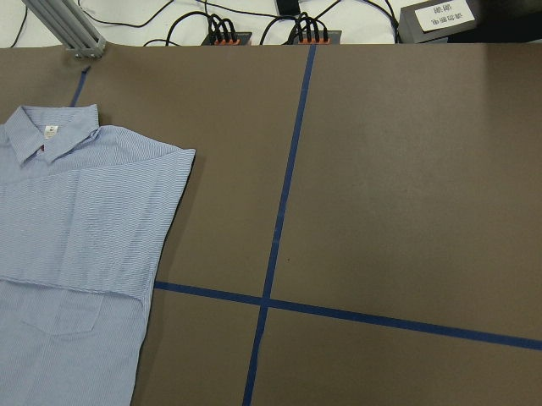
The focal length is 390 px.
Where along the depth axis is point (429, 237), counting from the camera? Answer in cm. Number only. 47.3
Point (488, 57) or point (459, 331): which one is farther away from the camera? point (488, 57)
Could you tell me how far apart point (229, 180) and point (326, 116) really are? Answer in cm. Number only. 16.7
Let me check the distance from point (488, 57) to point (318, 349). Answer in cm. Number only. 45.6
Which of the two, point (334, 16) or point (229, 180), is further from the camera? point (334, 16)
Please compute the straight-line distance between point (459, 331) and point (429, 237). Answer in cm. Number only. 10.9
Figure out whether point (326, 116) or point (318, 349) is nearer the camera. point (318, 349)
